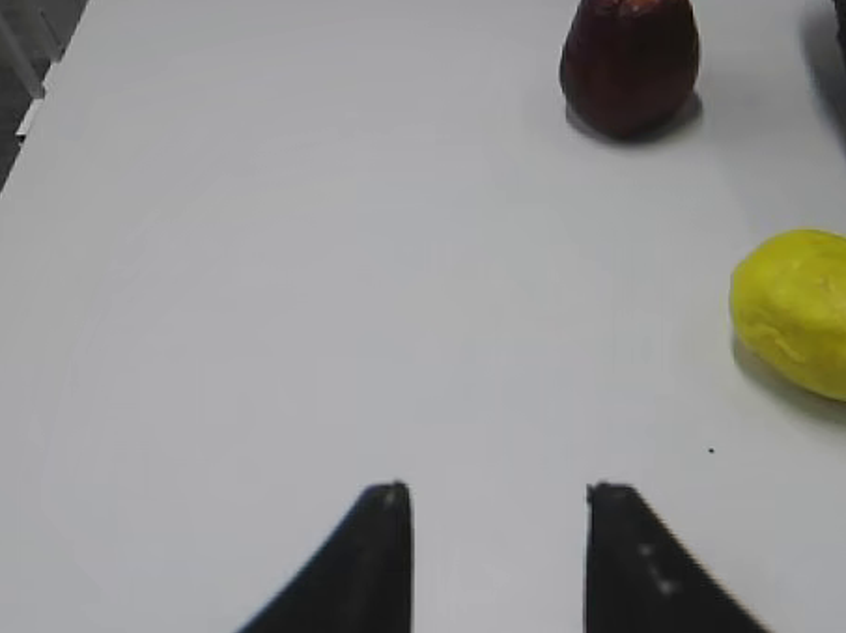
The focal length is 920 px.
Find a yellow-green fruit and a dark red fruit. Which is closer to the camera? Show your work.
Yellow-green fruit: pixel (835, 312), depth ≈ 33.2 cm
Dark red fruit: pixel (630, 49), depth ≈ 43.4 cm
Depths: 33.2 < 43.4
Closer to the camera: yellow-green fruit
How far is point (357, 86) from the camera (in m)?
0.519
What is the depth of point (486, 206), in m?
0.450
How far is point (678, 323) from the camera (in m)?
0.396
